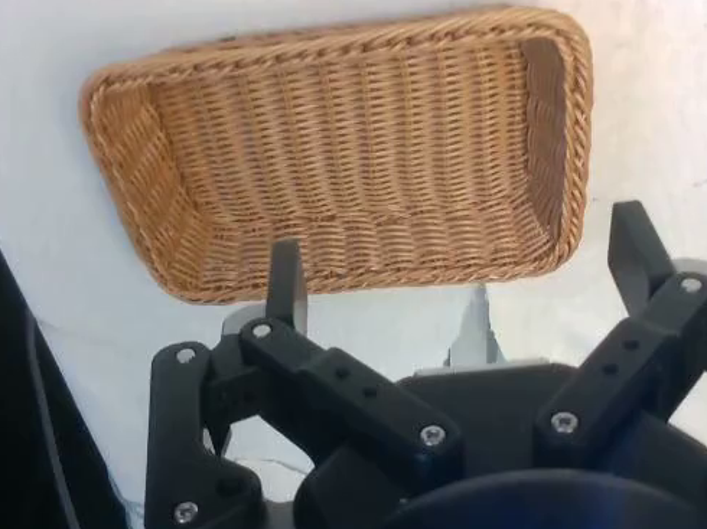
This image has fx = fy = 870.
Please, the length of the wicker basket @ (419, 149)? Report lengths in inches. About 11.6 inches.
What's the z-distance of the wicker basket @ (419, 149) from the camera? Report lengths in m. About 0.586 metres.
